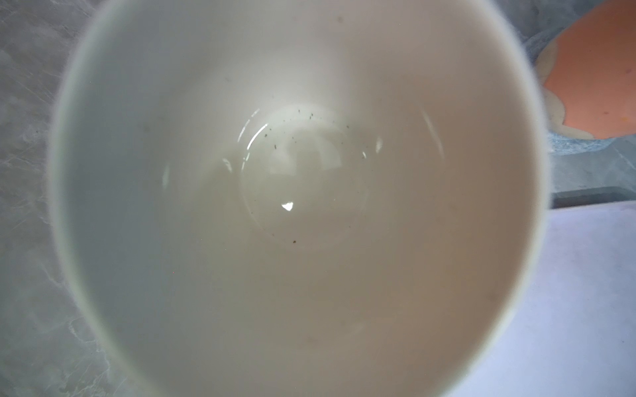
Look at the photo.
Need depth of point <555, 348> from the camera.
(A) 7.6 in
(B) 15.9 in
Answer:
A
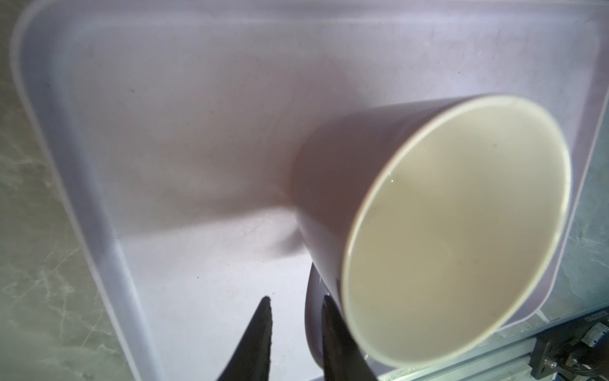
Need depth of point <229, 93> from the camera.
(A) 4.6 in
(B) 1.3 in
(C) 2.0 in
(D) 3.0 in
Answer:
A
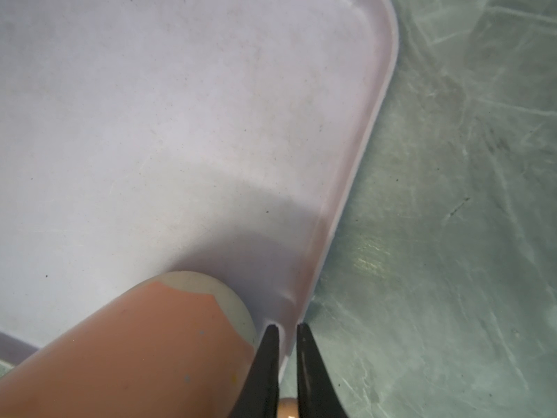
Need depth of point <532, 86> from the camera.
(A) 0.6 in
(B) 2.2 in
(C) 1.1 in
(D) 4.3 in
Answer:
D
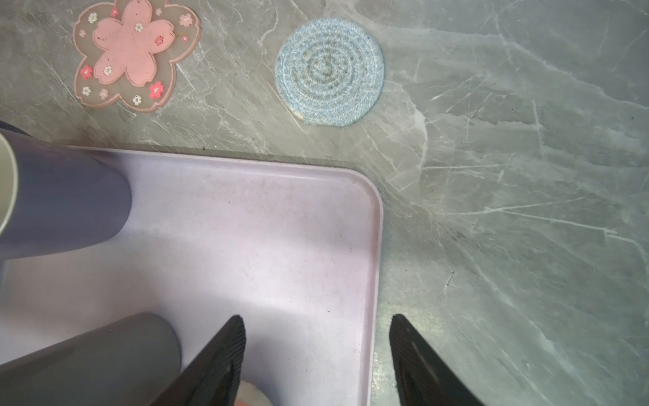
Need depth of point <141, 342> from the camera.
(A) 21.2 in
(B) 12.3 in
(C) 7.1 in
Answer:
C
